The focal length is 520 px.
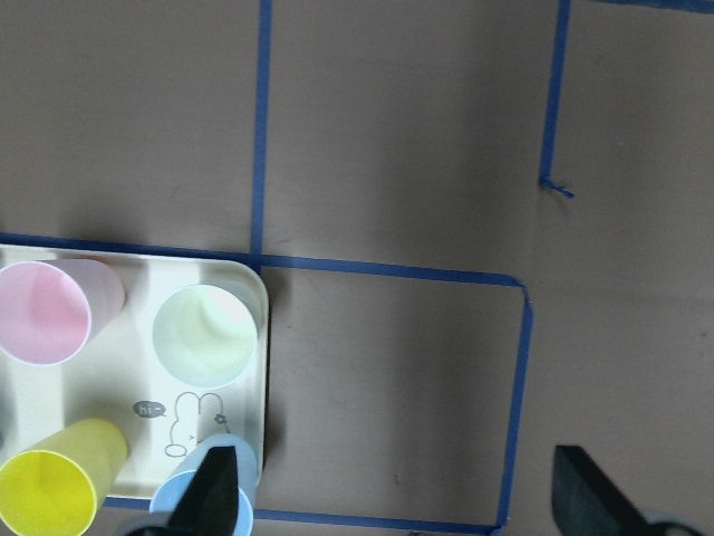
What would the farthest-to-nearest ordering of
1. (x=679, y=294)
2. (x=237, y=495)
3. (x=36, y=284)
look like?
(x=679, y=294)
(x=36, y=284)
(x=237, y=495)

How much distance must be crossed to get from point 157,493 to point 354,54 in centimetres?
37.5

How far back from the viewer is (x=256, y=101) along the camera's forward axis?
1.398ft

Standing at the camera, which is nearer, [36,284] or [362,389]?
[36,284]

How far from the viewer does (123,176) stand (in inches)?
17.07

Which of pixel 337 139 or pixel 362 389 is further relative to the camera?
pixel 362 389

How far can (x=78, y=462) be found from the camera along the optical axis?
1.266ft

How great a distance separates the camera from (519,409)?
1.541ft

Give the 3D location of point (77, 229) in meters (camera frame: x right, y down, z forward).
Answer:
(-0.240, -0.035, 0.440)

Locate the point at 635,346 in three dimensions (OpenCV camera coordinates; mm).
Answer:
(246, 68, 462)

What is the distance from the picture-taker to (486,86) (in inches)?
16.83

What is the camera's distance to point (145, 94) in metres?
0.424

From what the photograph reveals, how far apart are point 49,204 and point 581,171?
45.1 centimetres

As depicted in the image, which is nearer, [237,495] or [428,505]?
[237,495]

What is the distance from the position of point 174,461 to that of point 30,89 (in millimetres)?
341

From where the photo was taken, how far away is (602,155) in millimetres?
437

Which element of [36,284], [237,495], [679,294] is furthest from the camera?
[679,294]

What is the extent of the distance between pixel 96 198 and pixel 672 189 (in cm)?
49.0

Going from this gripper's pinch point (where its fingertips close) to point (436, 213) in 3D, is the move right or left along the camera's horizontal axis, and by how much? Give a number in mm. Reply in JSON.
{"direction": "right", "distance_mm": 53}

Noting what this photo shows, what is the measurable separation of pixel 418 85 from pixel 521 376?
0.882 feet

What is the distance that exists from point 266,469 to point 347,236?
0.228 meters

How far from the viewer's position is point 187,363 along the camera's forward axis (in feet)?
1.323

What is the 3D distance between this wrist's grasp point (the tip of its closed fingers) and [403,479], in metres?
0.347

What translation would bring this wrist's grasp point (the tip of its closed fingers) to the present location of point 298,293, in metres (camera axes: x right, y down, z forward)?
(-0.066, -0.037, 0.291)

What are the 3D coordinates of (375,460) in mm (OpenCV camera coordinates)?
(14, 175, 475)

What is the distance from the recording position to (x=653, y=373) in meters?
0.467

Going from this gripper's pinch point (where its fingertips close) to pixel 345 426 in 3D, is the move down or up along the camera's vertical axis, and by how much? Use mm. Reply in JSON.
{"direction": "down", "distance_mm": 84}
